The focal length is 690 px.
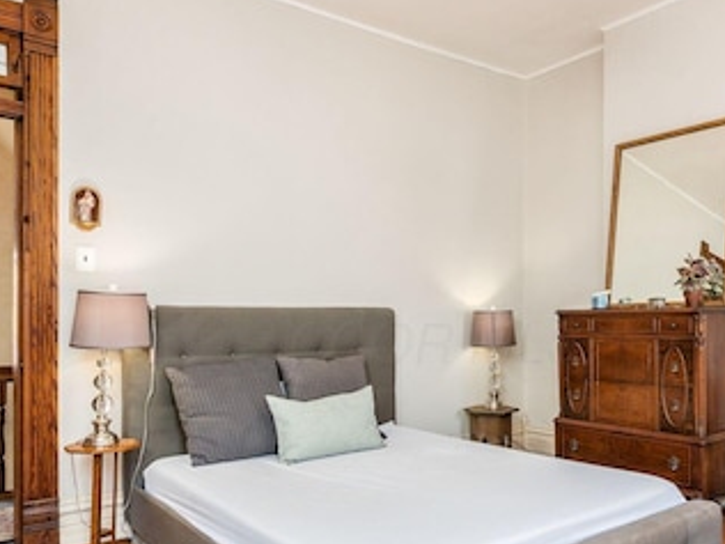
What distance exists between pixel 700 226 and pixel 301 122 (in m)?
2.57

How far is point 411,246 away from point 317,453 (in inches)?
79.8

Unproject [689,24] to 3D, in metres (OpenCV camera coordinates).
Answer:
(2.05, -1.53, 4.30)

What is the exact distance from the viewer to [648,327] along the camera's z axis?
12.5 ft

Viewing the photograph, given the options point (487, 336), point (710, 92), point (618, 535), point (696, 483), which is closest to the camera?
point (618, 535)

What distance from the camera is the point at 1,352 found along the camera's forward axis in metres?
5.72

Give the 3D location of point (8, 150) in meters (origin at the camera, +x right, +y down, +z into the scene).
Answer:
(-2.77, -0.92, 5.98)

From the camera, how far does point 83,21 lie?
12.8 ft

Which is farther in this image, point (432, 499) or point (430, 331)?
point (430, 331)

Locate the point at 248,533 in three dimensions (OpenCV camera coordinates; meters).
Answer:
(-0.39, 0.93, 2.42)

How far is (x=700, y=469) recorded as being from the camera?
346 cm

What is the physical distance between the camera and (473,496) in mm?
2584

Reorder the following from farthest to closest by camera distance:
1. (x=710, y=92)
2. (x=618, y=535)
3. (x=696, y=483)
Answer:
1. (x=710, y=92)
2. (x=696, y=483)
3. (x=618, y=535)

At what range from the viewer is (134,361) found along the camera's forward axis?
374cm

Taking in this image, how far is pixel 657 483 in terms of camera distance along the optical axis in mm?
2725

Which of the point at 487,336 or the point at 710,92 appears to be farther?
the point at 487,336

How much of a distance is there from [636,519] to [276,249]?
2.69m

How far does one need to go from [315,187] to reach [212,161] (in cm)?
69

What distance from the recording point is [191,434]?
135 inches

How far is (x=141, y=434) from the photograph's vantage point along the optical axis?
3658 mm

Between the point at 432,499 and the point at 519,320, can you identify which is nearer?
the point at 432,499

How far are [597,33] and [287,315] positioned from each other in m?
2.95

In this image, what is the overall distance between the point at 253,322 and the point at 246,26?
1.78 m
